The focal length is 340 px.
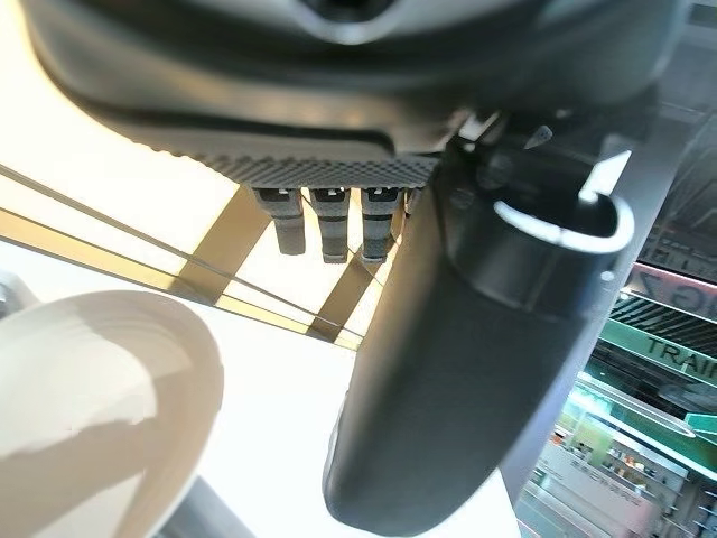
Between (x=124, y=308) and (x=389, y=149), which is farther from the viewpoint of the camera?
(x=124, y=308)

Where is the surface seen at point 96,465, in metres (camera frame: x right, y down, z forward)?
(-0.167, 0.111, 0.206)

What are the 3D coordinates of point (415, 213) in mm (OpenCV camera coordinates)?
(8, -13, 65)

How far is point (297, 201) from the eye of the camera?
0.412ft

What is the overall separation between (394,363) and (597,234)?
0.044 m

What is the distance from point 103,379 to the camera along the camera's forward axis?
25.0 cm

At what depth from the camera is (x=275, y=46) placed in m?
0.042

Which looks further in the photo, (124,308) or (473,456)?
(124,308)

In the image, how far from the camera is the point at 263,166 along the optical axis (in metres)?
0.072

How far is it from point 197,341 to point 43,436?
0.341ft

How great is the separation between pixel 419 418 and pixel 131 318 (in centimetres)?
29.7

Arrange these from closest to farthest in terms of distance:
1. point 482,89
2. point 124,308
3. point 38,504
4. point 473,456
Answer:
point 482,89 < point 473,456 < point 38,504 < point 124,308

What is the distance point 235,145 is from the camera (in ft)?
0.197

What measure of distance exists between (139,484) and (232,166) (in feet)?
0.713

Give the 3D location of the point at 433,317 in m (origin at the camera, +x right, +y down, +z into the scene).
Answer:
(0.011, 0.007, 0.063)

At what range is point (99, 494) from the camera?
193 millimetres

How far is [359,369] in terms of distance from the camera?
0.081m

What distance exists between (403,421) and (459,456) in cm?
1.6

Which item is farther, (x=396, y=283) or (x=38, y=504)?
(x=38, y=504)

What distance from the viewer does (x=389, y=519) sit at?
0.087 meters

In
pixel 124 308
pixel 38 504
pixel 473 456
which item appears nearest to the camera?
pixel 473 456

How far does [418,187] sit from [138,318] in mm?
288

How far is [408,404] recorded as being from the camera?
72 millimetres
